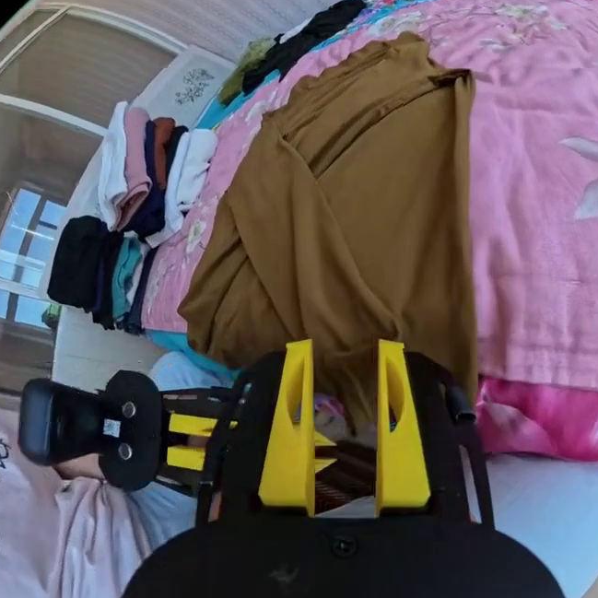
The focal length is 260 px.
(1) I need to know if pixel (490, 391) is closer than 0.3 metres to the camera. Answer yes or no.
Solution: Yes.
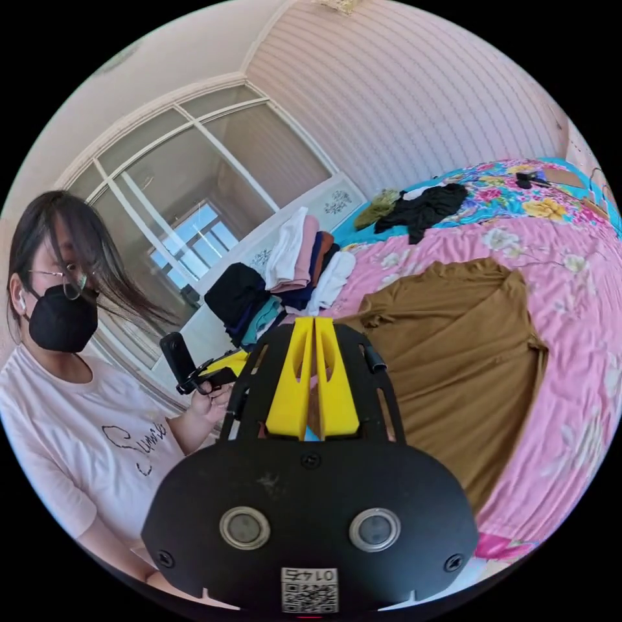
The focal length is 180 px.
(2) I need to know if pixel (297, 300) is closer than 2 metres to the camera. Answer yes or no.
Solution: Yes.
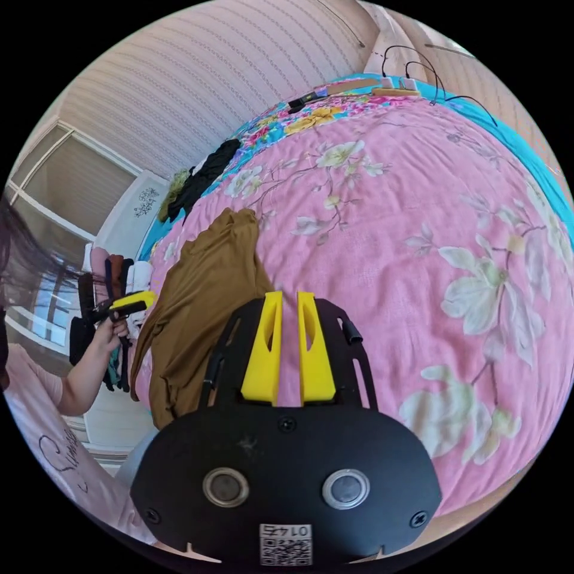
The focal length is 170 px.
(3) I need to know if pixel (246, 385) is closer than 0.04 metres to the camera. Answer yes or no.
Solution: No.
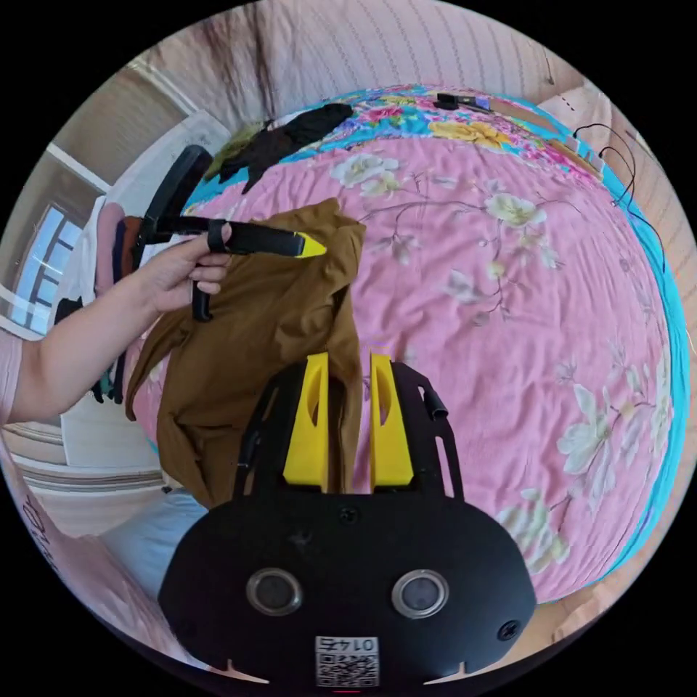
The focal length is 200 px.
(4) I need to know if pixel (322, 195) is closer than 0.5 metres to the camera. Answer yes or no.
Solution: Yes.
